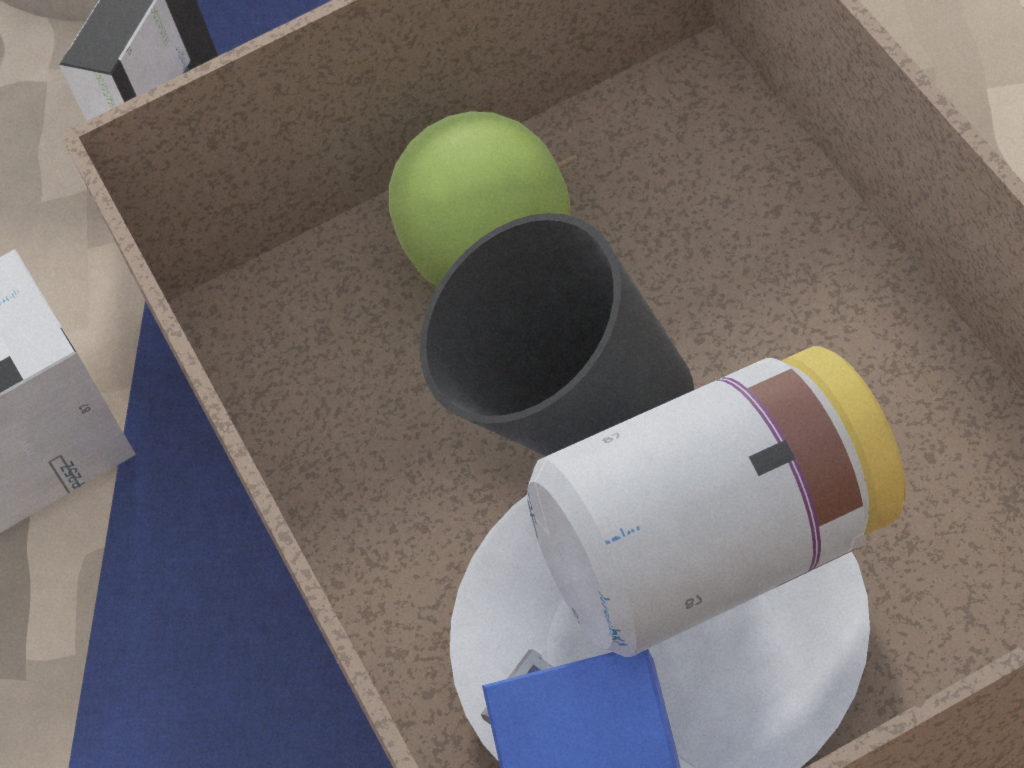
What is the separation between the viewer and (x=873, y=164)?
36.26 inches

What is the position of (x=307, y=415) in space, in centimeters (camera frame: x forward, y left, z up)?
(94.0, 8.8, -1.4)

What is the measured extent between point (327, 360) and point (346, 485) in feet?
0.216

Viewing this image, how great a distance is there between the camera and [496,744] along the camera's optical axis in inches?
30.34

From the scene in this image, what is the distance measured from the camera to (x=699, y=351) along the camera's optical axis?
92.6cm

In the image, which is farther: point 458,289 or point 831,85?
point 831,85

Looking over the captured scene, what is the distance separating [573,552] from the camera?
749mm

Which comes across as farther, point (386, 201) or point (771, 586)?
point (386, 201)

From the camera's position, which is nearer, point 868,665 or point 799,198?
point 868,665

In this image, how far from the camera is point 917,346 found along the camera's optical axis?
909mm

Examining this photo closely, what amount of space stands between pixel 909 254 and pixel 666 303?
0.105 m

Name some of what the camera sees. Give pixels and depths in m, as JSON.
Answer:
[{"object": "jar", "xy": [715, 498], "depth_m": 0.737}]

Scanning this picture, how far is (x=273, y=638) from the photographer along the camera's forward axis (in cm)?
88.5

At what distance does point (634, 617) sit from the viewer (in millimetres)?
735

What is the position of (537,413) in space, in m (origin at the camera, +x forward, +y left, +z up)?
(0.791, -0.009, -0.011)

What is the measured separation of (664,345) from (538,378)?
0.066 metres

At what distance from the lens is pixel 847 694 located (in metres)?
0.804

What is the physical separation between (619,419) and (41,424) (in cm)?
24.8
